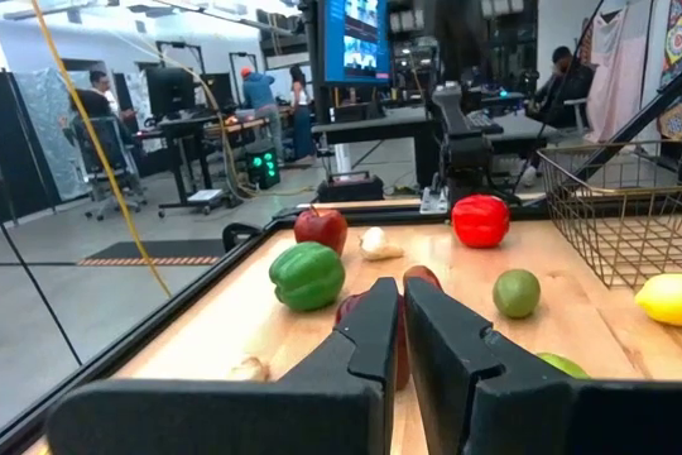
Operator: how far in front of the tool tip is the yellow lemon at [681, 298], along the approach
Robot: 24.1 centimetres
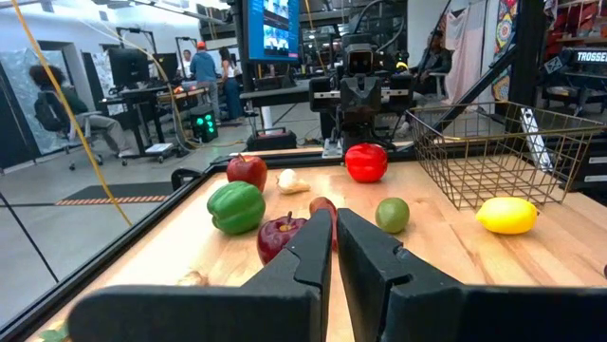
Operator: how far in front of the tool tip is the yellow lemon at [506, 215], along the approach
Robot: 26.6 centimetres
